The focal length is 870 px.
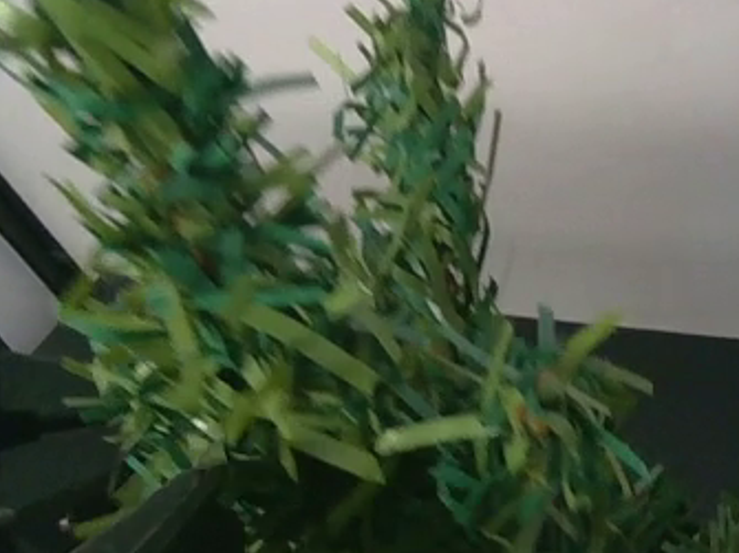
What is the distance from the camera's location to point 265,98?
0.60m

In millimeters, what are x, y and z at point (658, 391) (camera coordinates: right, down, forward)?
(190, 76, 557)

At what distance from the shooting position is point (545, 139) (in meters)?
0.51

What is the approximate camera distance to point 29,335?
0.95 m

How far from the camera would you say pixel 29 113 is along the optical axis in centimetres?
76.6

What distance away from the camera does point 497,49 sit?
1.545 feet

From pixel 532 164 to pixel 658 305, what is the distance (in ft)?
0.45

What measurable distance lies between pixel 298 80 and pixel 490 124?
0.14m

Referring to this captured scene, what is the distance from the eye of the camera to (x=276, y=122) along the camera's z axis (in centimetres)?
61.2

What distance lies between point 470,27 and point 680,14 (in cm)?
11.8

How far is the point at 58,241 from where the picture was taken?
0.93 meters

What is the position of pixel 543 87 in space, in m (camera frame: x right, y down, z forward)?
(0.098, -0.107, 0.476)

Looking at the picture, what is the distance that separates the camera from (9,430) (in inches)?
10.07

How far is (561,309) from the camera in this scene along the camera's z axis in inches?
24.56

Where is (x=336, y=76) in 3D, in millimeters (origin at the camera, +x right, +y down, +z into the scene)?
(-20, -126, 542)
